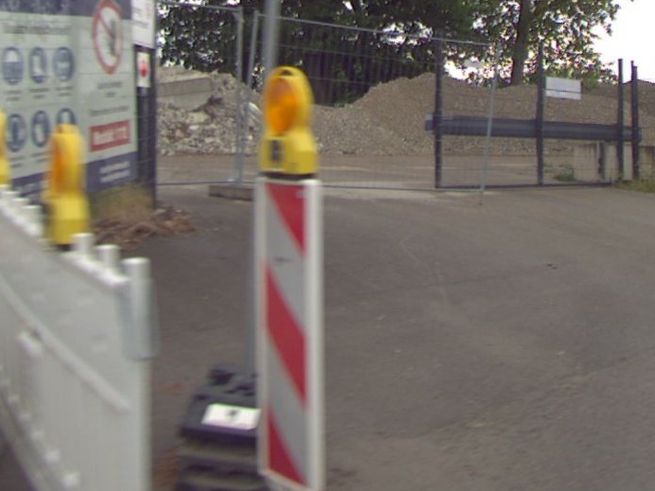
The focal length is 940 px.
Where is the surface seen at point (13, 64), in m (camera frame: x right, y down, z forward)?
(-2.20, -1.21, 6.38)

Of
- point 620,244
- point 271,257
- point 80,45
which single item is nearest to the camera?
point 80,45

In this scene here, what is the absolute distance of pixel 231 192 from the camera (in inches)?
402

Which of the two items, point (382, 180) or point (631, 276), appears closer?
point (631, 276)

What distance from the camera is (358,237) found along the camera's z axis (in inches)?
349

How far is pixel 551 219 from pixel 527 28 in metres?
38.7

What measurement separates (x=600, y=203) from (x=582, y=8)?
39.3m

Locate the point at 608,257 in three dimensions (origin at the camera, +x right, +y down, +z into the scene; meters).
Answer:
(2.71, 0.10, 9.39)

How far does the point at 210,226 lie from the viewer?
849 centimetres

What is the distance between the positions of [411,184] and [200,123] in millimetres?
14133

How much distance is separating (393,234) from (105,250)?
119 inches

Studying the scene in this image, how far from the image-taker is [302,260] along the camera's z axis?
7.84 metres

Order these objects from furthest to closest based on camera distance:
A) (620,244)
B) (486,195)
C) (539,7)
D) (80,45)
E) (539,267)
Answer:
(539,7) > (486,195) > (620,244) > (539,267) > (80,45)

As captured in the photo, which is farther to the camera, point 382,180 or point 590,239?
point 382,180

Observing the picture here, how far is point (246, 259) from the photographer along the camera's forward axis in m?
7.62

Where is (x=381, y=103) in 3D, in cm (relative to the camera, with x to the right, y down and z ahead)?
(190, -478, 3279)

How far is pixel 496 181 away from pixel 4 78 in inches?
364

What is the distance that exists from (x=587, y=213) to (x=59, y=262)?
739 centimetres

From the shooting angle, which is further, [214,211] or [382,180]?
[382,180]

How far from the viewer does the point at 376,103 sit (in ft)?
107

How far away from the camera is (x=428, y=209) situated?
1081 cm

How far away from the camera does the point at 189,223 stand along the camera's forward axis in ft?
27.6

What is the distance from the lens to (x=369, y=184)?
12.6m
